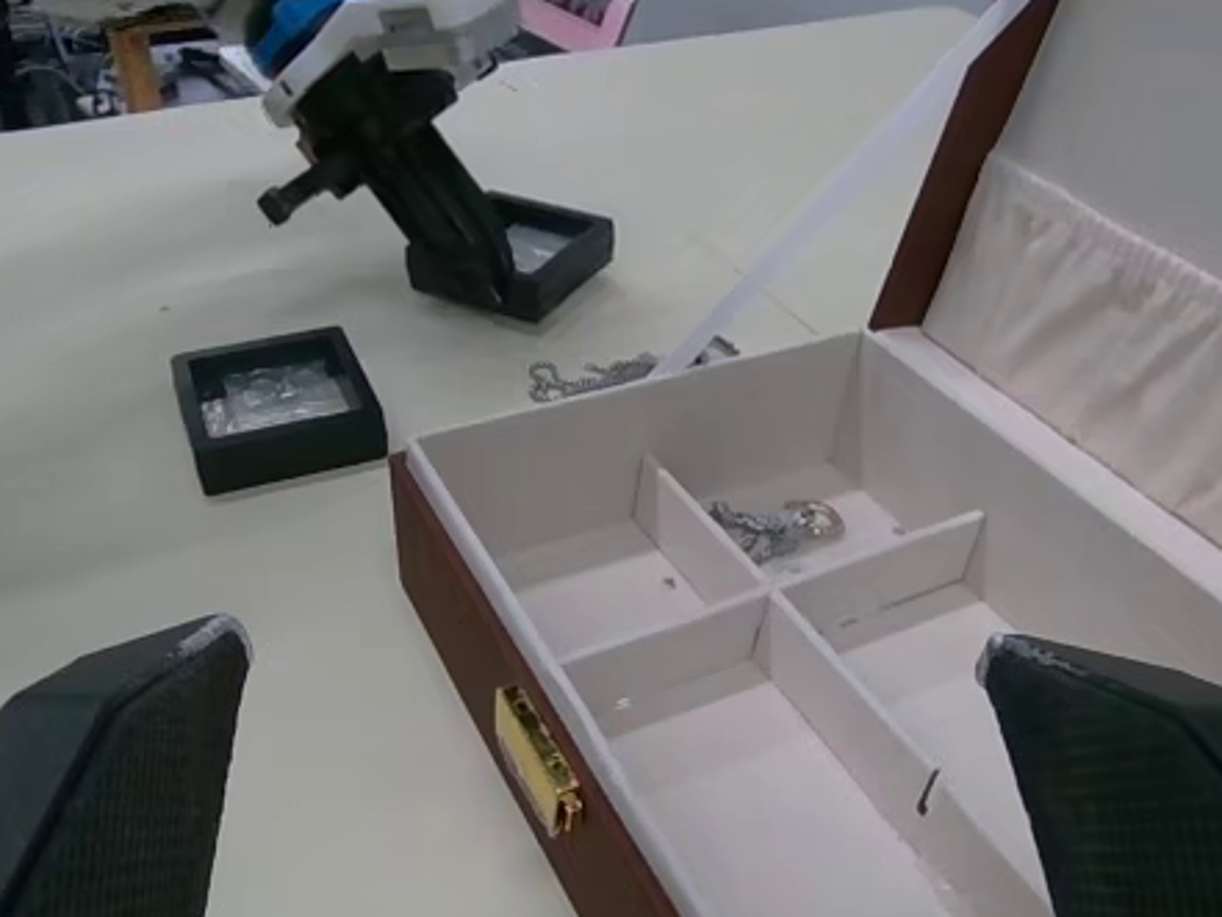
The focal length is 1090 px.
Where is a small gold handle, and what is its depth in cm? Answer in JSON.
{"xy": [527, 746], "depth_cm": 24.0}
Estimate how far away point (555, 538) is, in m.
0.338
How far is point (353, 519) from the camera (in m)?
0.371
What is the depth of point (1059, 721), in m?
0.090
